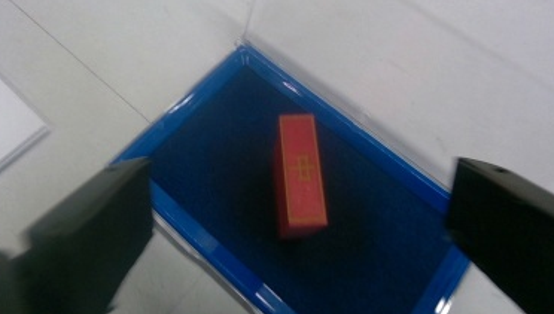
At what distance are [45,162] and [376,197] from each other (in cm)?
14.7

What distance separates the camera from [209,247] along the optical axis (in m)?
0.12

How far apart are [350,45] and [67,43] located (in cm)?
15.1

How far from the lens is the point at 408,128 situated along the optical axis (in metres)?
0.16

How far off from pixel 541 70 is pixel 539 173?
0.203 ft

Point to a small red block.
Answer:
[301,174]

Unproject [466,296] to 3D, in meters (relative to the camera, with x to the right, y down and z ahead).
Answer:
(0.079, 0.058, 0.137)

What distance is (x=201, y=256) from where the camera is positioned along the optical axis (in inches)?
4.78

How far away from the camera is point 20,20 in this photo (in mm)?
169

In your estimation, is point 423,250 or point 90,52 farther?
point 90,52

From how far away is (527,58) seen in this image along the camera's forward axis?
181 mm

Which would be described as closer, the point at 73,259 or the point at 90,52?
the point at 73,259

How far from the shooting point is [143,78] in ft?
0.53

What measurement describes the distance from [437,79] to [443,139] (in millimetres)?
34

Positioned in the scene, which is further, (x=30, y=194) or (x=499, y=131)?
(x=499, y=131)

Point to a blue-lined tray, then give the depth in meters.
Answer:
[183, 106], 0.139 meters

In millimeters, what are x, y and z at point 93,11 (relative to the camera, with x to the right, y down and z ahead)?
(-102, -81, 174)

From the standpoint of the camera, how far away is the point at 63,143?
14.7 centimetres

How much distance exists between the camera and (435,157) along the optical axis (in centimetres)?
15.7
